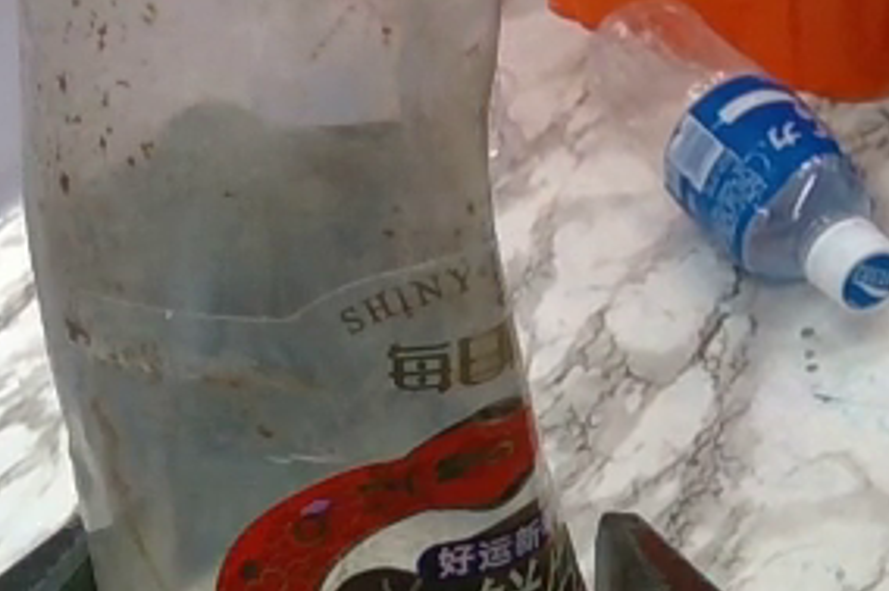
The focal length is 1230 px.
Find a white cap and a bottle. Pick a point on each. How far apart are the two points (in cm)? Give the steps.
White cap: at (856, 261), depth ≈ 45.4 cm
Bottle: at (759, 170), depth ≈ 48.5 cm
Difference across the image ≈ 4.8 cm
Depth difference = 48.5 - 45.4 = 3.1 cm
Distance = sqrt(difference across the image^2 + depth difference^2) = sqrt(4.8^2 + 3.1^2) = 5.7 cm
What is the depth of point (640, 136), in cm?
61.4
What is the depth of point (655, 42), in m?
0.622
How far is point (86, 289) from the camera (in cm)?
10.2
